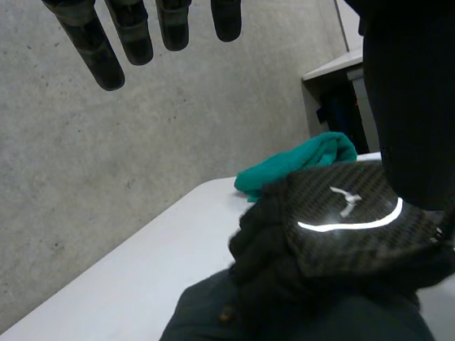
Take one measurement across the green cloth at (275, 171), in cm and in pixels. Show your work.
Real span ≈ 25.3 cm
Endpoints: (236, 188), (350, 142)
Span in the image = √((350 − 236)² + (188 − 142)²) = 123 px
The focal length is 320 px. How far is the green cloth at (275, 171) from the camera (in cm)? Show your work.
Distance = focal length × real span / span in the image = 320 × 25.3 / 123 = 65.8 cm
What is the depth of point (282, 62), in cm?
153.0
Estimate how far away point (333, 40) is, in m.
2.255
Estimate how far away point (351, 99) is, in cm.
187.6
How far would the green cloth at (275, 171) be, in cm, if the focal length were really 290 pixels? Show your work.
Distance = focal length × real span / span in the image = 290 × 25.3 / 123 = 59.7 cm
